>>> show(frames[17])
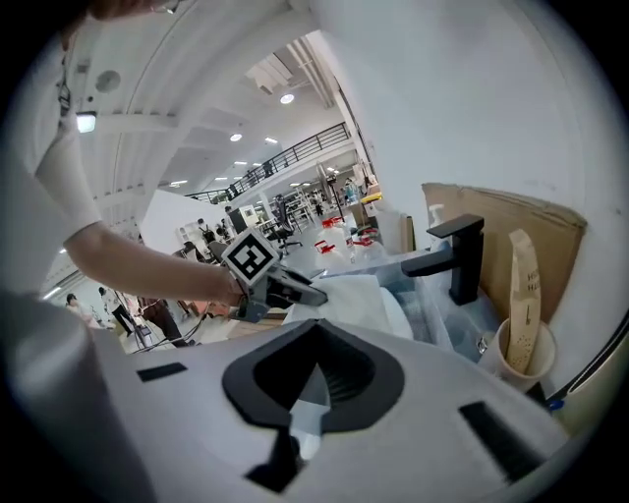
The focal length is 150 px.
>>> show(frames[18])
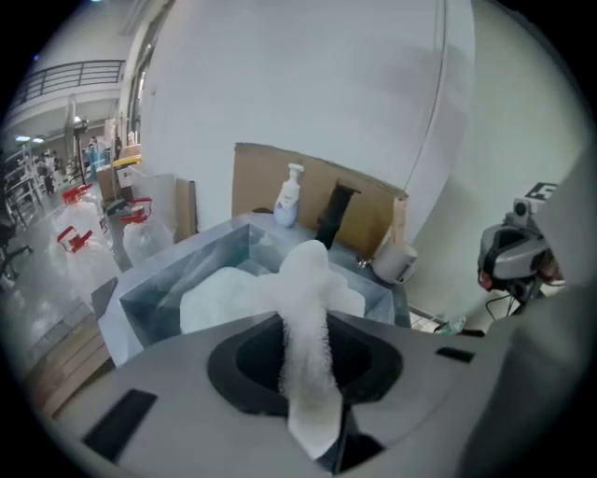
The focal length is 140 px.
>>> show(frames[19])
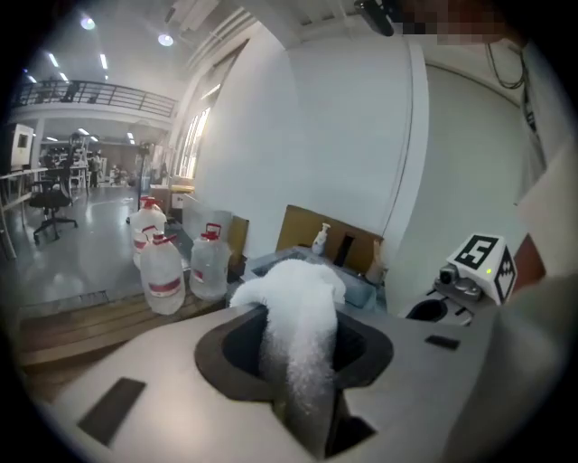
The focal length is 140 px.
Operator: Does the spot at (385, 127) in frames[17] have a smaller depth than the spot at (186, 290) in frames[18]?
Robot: no
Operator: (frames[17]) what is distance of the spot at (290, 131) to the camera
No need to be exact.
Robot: ~5.2 metres
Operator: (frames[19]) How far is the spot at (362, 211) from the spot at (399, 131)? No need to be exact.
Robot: ~0.5 metres
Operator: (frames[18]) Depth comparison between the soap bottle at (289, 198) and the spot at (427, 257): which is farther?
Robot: the spot at (427, 257)
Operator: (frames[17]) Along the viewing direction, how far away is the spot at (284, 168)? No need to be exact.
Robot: ~5.9 metres
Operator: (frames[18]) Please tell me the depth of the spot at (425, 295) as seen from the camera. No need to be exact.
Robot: ~0.6 metres
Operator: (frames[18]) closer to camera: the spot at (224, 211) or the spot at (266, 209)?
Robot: the spot at (266, 209)
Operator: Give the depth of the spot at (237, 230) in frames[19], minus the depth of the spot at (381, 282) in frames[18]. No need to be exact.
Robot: 0.9 metres
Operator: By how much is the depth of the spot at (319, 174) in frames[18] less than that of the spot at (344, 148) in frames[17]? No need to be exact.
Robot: 4.8 metres
